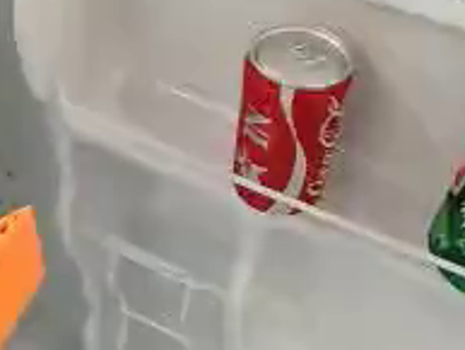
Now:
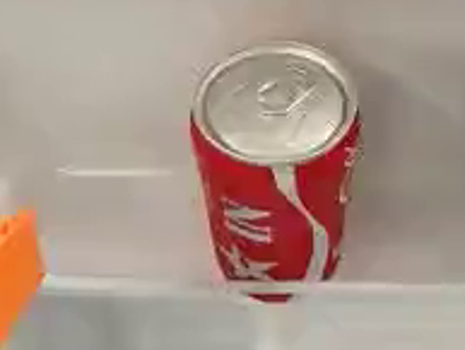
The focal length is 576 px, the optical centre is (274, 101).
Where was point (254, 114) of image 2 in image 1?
[285, 57]
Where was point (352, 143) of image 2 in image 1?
[339, 97]
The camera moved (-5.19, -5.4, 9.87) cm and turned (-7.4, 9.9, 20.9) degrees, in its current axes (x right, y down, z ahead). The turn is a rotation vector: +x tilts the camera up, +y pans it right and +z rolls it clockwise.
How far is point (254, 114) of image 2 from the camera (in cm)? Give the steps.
Match in image 1: (285, 57)
Lens distortion: small
Without the rotation = (285, 57) rotated by (7.4, -9.9, -20.9) degrees = (155, -1)
Parallax in y = -1 − 114 = -115 px
Pixels from centre = -1 − 101 = -102 px
Depth = (focal length × move down − pixels from centre × move ahead) / parallax = (576 × (-5.4) − (-102) × 9.87) / (-115) = (-3110.4 − (-1006.74)) / (-115) = -2103.66 / (-115) = 18.3 cm
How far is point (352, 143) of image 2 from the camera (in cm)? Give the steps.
Match in image 1: (339, 97)
Lens distortion: small
Without the rotation = (339, 97) rotated by (7.4, -9.9, -20.9) degrees = (222, 19)
Parallax in x = 222 − 352 = -130 px
Pixels from centre = 222 − 274 = -52 px
Depth = (focal length × move right − pixels from centre × move ahead) / parallax = (576 × (-5.19) − (-52) × 9.87) / (-130) = (-2989.44 − (-513.24)) / (-130) = -2476.2 / (-130) = 19.0 cm
